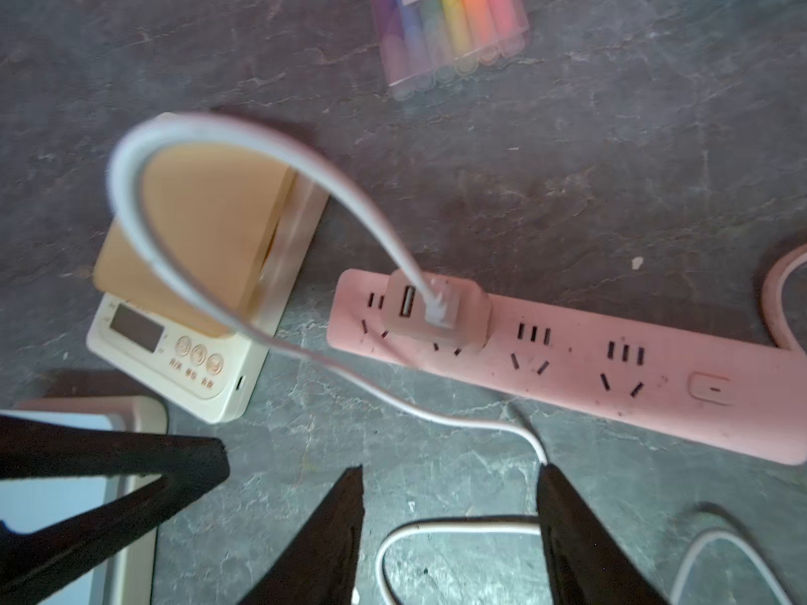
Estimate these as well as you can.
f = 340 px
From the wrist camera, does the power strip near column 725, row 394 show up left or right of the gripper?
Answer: For the power strip near column 725, row 394, it's right.
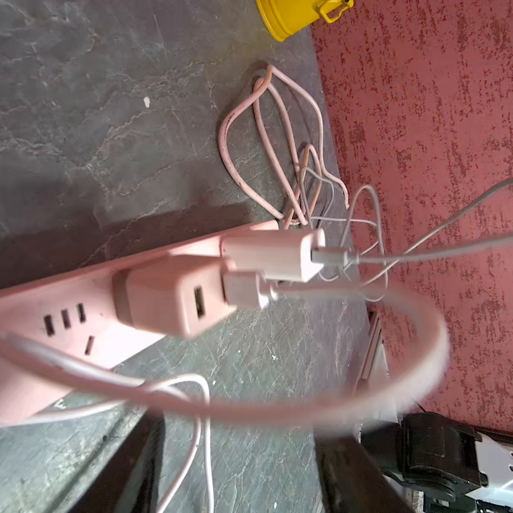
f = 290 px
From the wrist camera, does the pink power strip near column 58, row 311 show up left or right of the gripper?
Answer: For the pink power strip near column 58, row 311, it's left.
